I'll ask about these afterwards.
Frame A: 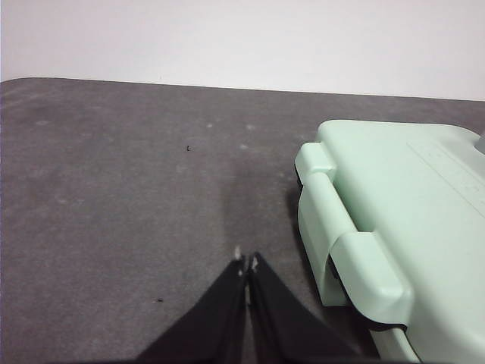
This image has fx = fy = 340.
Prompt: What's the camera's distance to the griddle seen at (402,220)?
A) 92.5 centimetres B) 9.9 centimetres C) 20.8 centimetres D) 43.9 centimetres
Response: C)

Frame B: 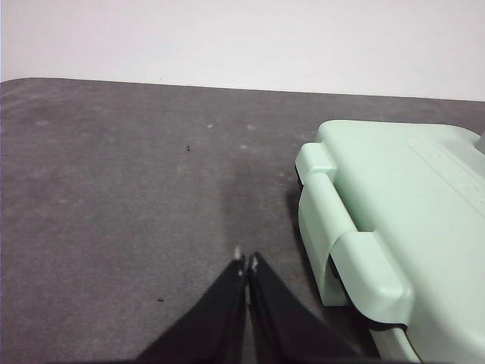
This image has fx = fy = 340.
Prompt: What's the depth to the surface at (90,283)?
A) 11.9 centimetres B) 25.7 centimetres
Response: B)

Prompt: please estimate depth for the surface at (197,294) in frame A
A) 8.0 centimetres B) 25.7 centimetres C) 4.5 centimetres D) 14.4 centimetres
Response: B)

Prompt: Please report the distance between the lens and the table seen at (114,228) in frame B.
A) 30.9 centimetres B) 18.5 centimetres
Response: A)

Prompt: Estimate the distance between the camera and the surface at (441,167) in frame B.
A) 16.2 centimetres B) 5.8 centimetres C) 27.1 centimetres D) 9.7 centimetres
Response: C)

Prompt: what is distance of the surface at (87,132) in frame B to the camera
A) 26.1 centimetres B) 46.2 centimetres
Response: B)

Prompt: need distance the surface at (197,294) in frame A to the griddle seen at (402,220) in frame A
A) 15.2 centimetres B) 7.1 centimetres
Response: A)

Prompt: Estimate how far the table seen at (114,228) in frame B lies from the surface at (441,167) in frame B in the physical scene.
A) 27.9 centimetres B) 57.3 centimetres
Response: A)

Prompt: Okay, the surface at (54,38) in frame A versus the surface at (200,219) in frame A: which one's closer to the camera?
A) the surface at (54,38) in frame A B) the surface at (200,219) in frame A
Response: B)

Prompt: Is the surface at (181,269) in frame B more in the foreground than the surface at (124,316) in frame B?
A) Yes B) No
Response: B)

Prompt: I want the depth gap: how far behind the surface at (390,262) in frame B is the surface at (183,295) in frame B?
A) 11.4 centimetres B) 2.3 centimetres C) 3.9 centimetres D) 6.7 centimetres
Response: D)

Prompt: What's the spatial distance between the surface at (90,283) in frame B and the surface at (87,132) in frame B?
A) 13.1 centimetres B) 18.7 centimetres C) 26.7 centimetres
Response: C)

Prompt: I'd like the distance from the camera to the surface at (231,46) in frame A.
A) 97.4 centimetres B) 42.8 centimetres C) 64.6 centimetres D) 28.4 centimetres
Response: C)

